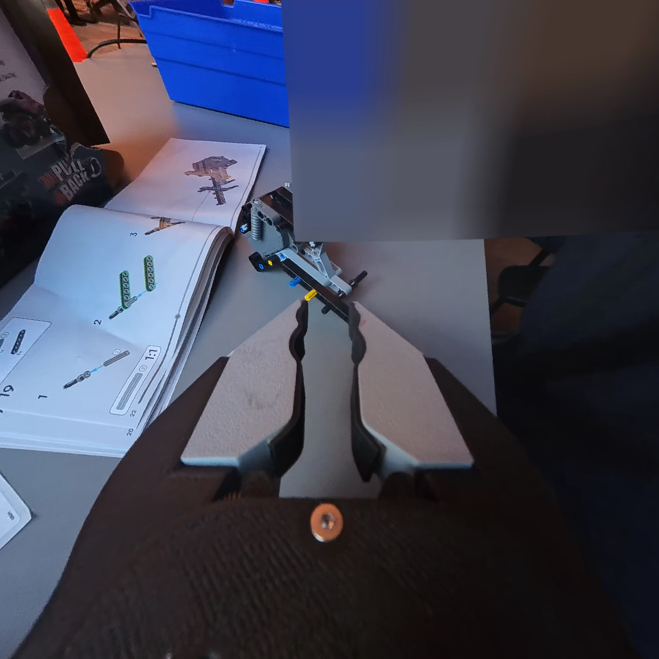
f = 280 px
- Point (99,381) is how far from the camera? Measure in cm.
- ~17.2 cm
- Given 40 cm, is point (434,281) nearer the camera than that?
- Yes
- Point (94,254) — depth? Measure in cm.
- ~21.0 cm
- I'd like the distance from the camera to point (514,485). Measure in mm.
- ~59 mm
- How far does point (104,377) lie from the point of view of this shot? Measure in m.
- ~0.174 m
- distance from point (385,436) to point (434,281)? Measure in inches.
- ~8.4 in
